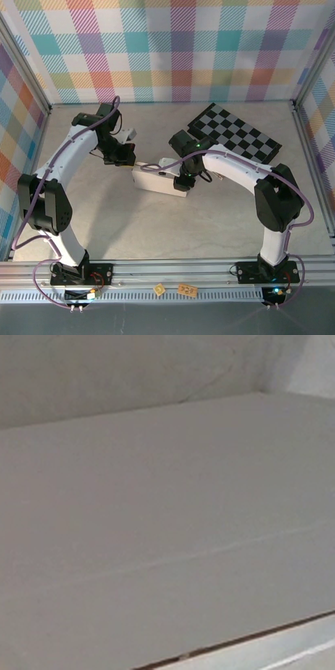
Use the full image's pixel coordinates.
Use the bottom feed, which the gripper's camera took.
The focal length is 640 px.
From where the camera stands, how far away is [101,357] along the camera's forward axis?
0.251 m

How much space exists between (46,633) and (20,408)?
156 millimetres

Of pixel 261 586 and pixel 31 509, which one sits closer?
pixel 261 586

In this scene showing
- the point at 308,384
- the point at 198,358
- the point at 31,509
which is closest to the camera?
the point at 31,509

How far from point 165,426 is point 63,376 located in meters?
0.045

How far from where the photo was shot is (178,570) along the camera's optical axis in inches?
4.69

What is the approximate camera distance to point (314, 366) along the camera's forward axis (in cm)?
32.1

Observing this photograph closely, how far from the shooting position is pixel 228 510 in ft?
0.496

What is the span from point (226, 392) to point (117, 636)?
0.211m

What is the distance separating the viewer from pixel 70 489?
0.530 ft

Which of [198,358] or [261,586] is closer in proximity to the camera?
[261,586]

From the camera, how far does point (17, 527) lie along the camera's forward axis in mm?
136

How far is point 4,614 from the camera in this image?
0.100m

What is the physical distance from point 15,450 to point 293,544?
0.100m

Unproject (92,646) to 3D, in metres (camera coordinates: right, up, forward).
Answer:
(-0.011, -0.021, 0.093)

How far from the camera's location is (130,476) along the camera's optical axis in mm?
173

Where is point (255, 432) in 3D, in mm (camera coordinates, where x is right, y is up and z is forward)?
(28, 23, 225)
